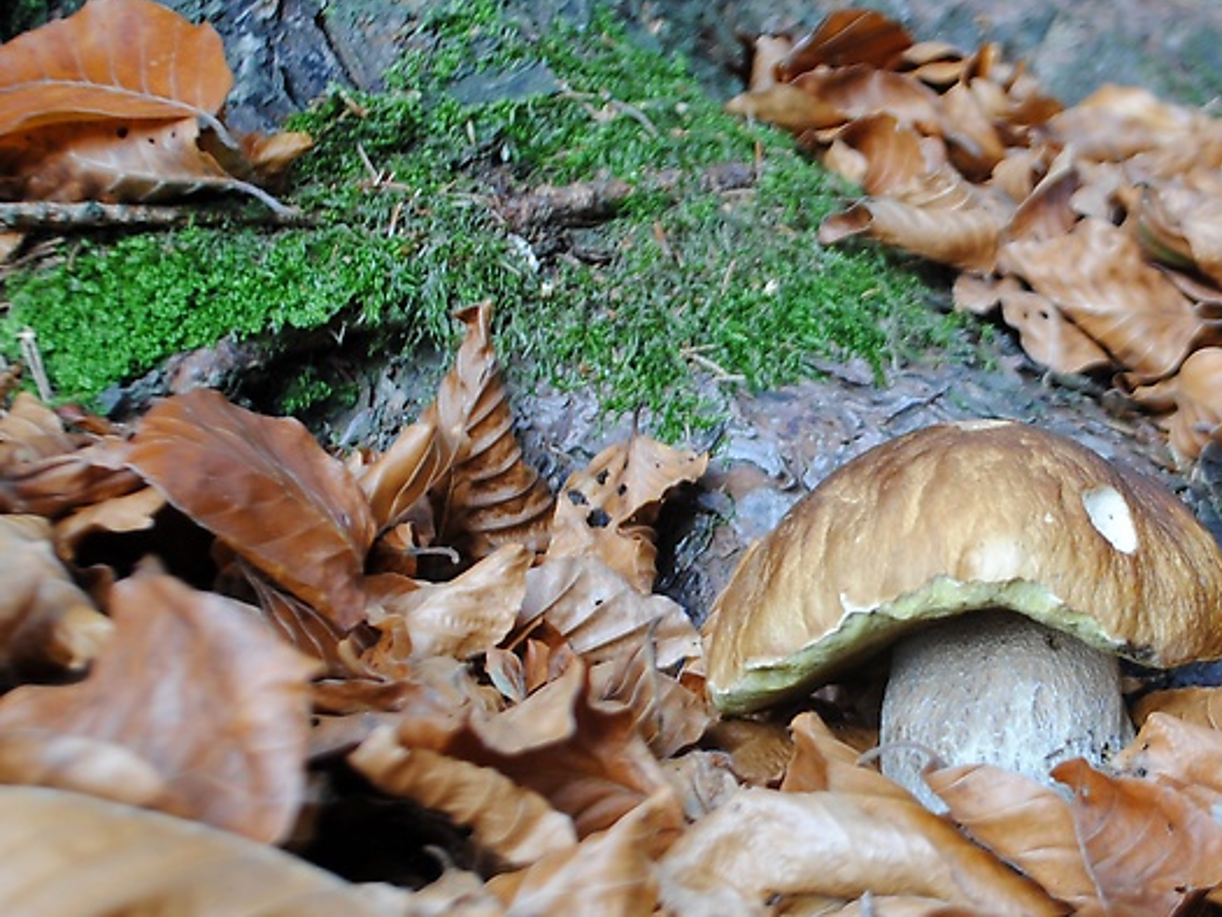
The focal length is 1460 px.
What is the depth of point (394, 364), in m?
0.460
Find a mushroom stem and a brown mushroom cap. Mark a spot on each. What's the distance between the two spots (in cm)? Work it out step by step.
Mushroom stem: at (997, 699), depth: about 36.0 cm
Brown mushroom cap: at (969, 562), depth: about 32.2 cm
Offset in the image plane: about 4.0 cm
Depth offset = 36.0 - 32.2 = 3.8 cm
Straight-line distance = sqrt(offset in the image plane^2 + depth offset^2) = sqrt(4.0^2 + 3.8^2) = 5.5 cm
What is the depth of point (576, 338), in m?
0.474
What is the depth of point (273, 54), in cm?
50.7
